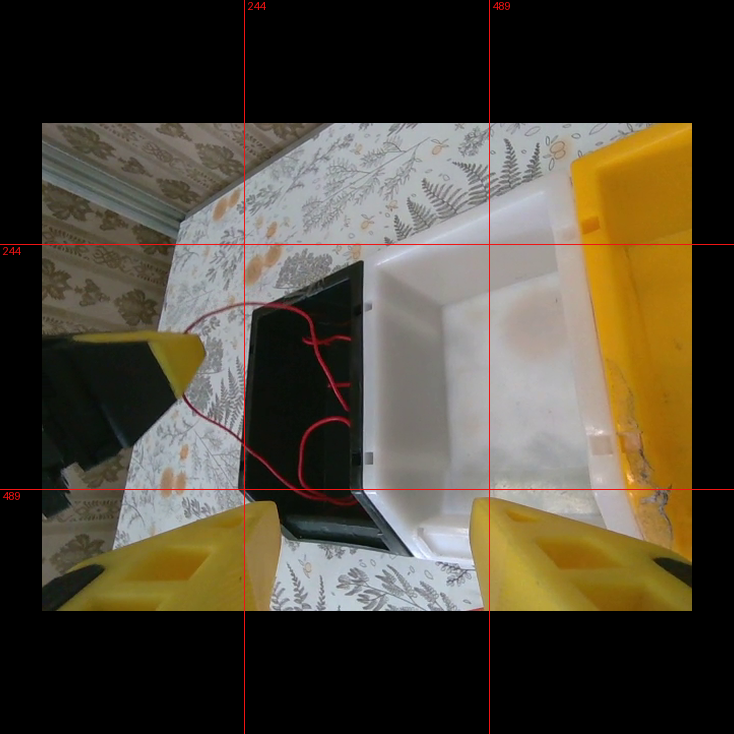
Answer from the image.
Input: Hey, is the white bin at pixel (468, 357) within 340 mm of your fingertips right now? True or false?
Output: True
